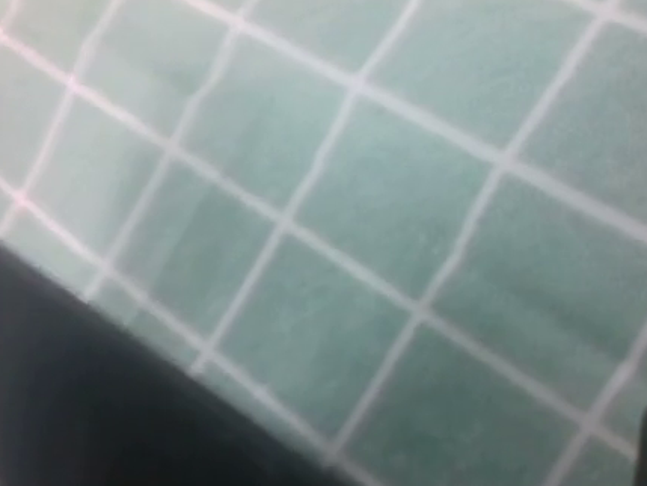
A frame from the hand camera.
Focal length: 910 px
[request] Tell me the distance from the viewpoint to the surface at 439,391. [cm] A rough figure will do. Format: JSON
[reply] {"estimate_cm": 22}
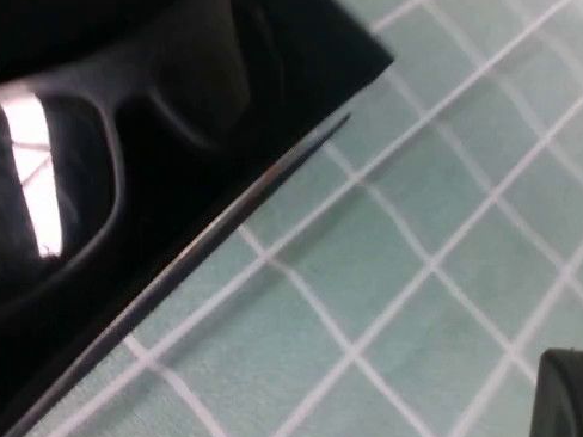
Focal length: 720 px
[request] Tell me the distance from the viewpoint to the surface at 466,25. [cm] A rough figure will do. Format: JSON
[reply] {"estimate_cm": 29}
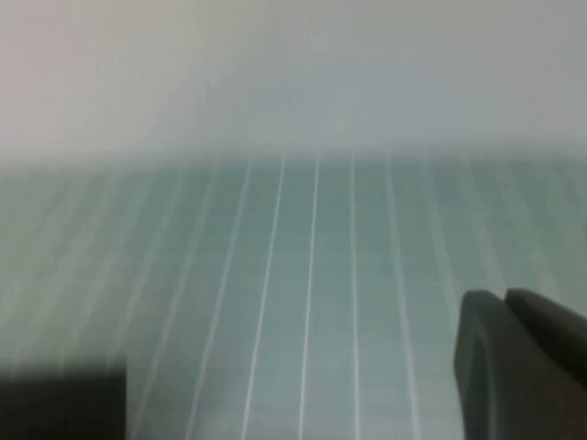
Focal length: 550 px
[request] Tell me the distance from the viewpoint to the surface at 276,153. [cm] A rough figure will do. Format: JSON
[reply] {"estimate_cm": 77}
